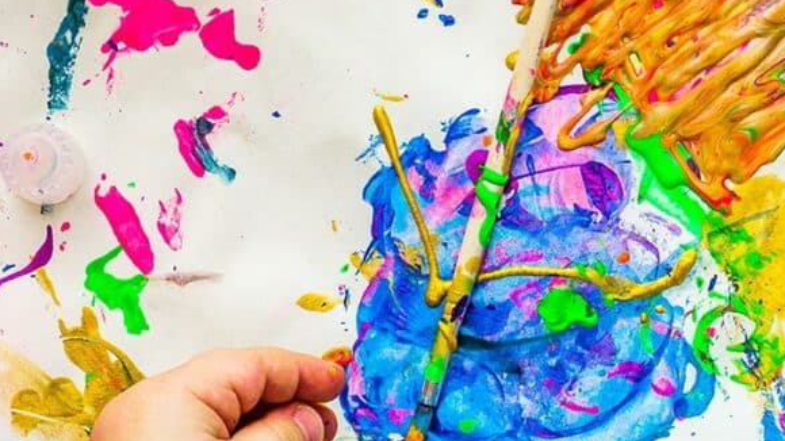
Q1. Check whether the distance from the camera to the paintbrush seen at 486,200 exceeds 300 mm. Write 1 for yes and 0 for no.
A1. 1

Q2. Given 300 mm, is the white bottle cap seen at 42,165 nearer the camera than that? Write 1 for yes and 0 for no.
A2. 0

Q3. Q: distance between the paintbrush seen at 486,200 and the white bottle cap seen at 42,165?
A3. That's roughly 144 mm.

